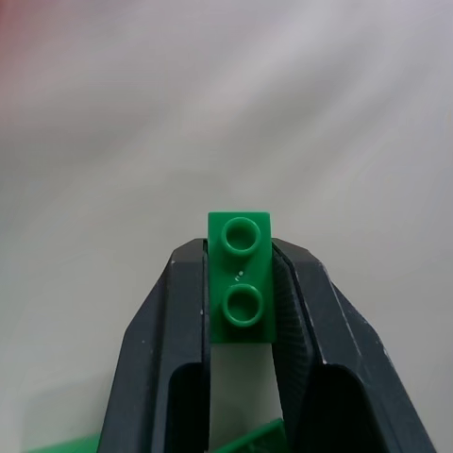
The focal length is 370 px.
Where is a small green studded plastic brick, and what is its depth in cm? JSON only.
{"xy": [240, 241], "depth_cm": 9.2}
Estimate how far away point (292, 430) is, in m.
0.069
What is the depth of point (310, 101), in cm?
12.4
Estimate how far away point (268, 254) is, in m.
0.090
